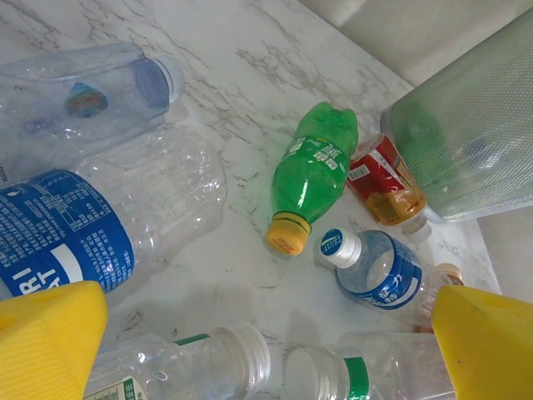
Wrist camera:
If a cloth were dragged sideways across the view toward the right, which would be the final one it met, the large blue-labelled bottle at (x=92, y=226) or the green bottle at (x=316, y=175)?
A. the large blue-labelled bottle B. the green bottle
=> B
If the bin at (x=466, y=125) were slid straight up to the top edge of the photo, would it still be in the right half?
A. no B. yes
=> B
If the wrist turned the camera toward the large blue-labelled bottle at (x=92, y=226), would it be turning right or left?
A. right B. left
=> B
